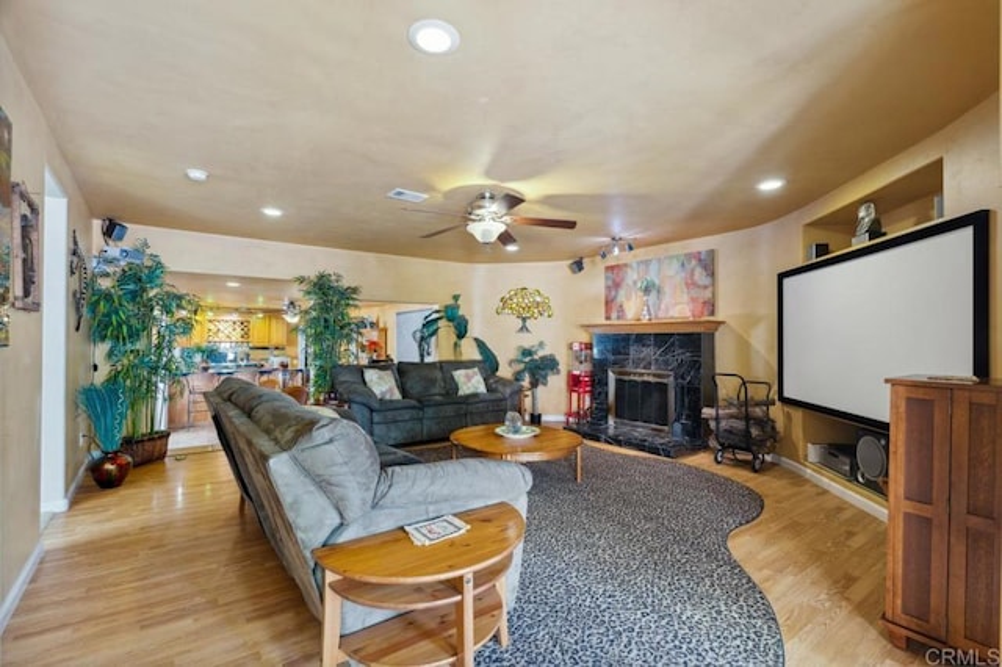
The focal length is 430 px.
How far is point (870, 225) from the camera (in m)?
3.252
